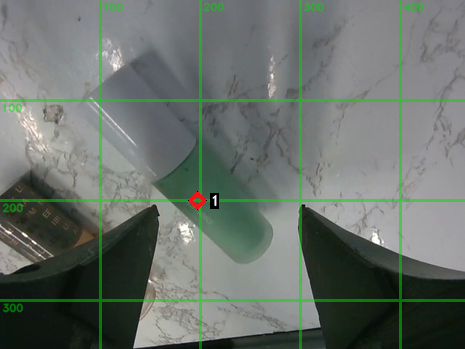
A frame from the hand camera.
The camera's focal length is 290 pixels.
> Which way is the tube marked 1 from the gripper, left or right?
Left.
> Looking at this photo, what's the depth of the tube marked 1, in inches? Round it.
5 in.
